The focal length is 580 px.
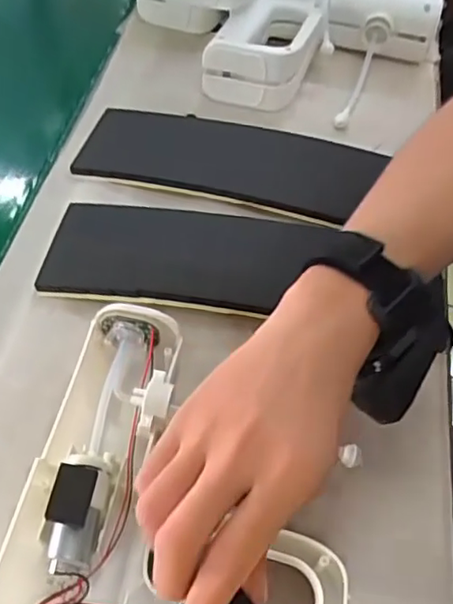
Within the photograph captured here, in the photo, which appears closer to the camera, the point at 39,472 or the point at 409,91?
the point at 39,472

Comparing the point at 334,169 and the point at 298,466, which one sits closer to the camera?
the point at 298,466

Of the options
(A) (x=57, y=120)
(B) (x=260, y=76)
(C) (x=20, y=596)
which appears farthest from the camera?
(A) (x=57, y=120)

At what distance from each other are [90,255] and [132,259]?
34 mm

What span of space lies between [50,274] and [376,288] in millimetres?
243

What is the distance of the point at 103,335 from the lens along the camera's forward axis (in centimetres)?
38.8

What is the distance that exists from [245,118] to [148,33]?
157 mm

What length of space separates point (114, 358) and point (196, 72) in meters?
0.36

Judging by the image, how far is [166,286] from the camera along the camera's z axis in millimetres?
415

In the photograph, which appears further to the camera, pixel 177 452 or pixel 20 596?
pixel 20 596

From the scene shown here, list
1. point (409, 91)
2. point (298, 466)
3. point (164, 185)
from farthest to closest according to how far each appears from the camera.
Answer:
1. point (409, 91)
2. point (164, 185)
3. point (298, 466)

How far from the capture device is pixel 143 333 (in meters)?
0.38

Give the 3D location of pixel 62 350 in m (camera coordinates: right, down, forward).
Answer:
(-0.116, 0.035, 0.404)

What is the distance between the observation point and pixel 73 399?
0.38m

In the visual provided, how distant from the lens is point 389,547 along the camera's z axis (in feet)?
1.11

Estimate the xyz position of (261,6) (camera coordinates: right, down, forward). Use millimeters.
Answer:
(34, -297, 617)

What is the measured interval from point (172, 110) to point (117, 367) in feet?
0.97

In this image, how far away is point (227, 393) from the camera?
27.0cm

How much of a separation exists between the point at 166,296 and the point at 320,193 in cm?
20.2

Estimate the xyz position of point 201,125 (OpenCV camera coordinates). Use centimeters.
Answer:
(-2.4, -16.2, 55.3)

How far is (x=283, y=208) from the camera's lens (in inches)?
19.30

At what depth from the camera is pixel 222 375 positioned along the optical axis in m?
0.28

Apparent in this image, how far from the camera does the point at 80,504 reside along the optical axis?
0.30m
